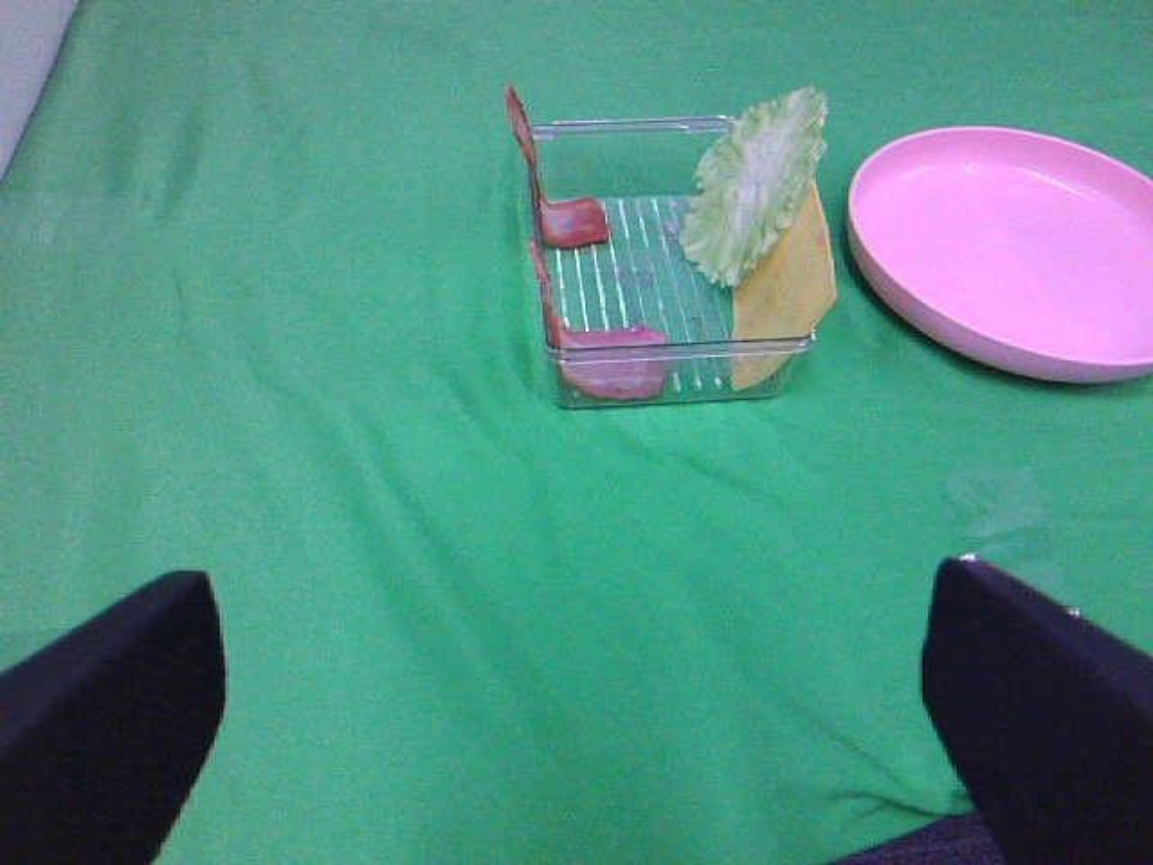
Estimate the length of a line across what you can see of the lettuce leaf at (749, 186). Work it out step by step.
Physical size ~ 11.6 cm
Opposite edges: (689, 260), (824, 96)
Apparent size = sqrt((824 - 689)**2 + (260 - 96)**2) = 212 px
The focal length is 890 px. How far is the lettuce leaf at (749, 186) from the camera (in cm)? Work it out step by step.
Depth = focal length * physical size / apparent size = 890 * 11.6 / 212 = 48.7 cm
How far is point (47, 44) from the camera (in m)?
0.634
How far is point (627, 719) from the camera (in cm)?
35.8
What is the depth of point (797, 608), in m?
0.393
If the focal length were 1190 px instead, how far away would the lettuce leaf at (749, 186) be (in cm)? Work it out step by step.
Depth = focal length * physical size / apparent size = 1190 * 11.6 / 212 = 65.1 cm
